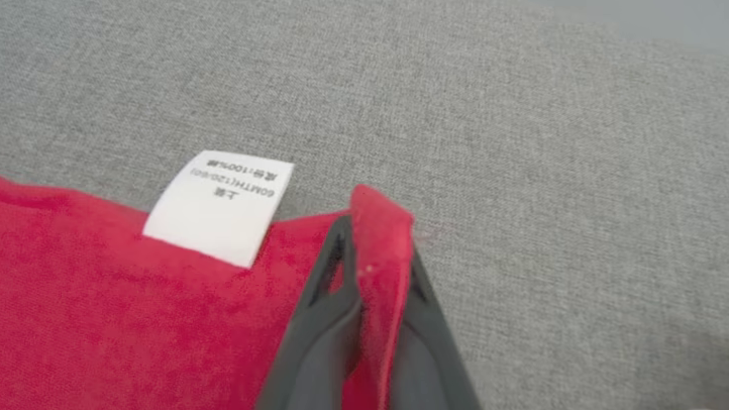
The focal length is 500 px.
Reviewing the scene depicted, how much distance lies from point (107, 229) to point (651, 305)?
0.167 metres

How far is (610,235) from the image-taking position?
0.567 feet

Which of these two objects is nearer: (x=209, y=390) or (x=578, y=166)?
(x=209, y=390)

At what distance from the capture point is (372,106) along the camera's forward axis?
18.3cm

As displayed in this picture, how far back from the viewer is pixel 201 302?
5.05 inches

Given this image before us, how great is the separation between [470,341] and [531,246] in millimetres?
39

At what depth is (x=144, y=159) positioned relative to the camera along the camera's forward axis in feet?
0.509

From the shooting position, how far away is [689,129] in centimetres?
21.2

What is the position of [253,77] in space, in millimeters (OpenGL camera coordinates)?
(-41, 47, -181)

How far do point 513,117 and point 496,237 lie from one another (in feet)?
0.185

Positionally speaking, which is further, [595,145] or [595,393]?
[595,145]

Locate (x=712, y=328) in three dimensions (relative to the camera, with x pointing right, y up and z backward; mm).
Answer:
(112, -40, -164)

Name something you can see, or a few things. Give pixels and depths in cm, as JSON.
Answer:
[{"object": "white care label", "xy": [221, 206], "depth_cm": 14.3}]

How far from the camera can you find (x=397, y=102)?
0.187 meters

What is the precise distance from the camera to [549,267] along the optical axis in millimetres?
162

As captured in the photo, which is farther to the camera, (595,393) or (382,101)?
(382,101)

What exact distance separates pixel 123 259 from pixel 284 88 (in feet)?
0.268

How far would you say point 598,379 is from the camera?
0.148 meters
